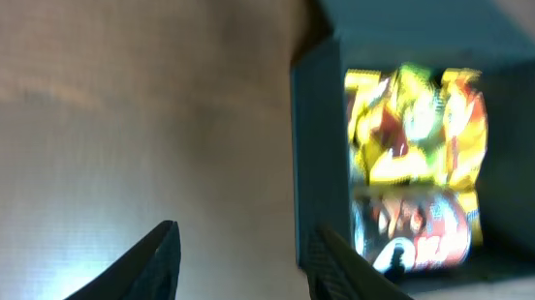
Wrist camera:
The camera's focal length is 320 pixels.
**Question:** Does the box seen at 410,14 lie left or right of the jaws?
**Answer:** Right

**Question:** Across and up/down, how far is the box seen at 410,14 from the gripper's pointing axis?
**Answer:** Right 138 millimeters; up 42 millimeters

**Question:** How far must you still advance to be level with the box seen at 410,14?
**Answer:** 200 millimeters

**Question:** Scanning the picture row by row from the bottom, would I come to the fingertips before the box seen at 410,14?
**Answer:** Yes

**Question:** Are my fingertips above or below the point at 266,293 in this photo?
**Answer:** Above

